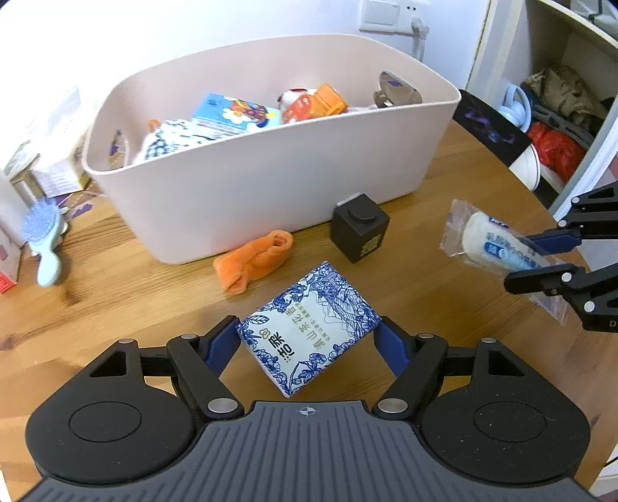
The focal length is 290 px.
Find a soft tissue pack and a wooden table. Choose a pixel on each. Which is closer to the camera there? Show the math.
Soft tissue pack: at (309, 328), depth ~ 13.1 cm
Wooden table: at (97, 278), depth ~ 21.6 cm
Depths: 13.1 < 21.6
Answer: soft tissue pack
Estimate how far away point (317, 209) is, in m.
0.22
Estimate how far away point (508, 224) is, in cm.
26.9
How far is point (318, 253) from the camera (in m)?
0.24
